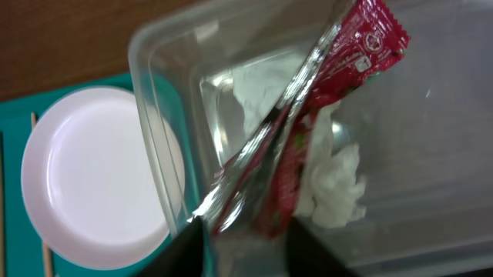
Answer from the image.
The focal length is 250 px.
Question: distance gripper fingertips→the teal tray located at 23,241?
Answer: About 33.6 cm.

